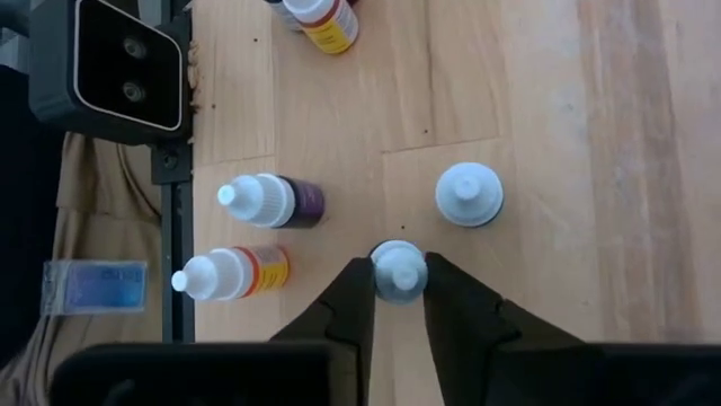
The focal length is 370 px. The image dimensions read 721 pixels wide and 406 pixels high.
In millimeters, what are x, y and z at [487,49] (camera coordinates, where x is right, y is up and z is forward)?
(45, 56, 131)

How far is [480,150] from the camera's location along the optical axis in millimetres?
129

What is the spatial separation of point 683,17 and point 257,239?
16.6 centimetres

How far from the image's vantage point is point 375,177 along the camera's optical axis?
0.461 feet

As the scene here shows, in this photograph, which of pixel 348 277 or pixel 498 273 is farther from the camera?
pixel 498 273

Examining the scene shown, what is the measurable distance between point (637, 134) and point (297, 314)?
0.134 metres

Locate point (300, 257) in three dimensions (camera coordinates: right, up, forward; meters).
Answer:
(-0.025, -0.021, 0.148)

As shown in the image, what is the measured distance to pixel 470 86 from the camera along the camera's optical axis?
0.132 metres

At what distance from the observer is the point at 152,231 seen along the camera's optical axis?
469 millimetres

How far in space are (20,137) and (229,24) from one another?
363mm

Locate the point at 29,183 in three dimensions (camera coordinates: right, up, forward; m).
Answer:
(-0.348, 0.022, 0.379)

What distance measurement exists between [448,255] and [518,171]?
3.7 cm

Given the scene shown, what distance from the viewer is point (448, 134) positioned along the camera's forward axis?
0.435ft

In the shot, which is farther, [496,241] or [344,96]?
[344,96]

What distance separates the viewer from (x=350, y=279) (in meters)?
0.086

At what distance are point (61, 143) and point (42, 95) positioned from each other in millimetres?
362

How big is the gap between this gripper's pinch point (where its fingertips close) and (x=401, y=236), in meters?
0.028

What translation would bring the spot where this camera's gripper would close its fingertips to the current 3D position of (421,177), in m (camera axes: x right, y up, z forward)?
(0.011, 0.028, 0.026)

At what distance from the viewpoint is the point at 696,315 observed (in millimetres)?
106

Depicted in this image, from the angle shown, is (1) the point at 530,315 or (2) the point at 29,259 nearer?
(1) the point at 530,315

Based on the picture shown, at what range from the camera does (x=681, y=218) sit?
109 mm

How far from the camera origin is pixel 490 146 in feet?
0.419

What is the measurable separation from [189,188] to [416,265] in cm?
12.6

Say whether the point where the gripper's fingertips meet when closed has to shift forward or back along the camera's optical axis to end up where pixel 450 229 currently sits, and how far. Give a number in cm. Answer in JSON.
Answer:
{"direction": "forward", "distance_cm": 2.1}

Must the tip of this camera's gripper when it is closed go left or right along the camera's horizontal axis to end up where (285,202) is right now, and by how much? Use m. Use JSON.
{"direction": "left", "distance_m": 0.036}

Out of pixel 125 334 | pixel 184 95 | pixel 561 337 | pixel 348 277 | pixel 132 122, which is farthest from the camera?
pixel 125 334

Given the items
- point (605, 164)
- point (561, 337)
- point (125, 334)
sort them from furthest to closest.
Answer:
point (125, 334) > point (605, 164) > point (561, 337)
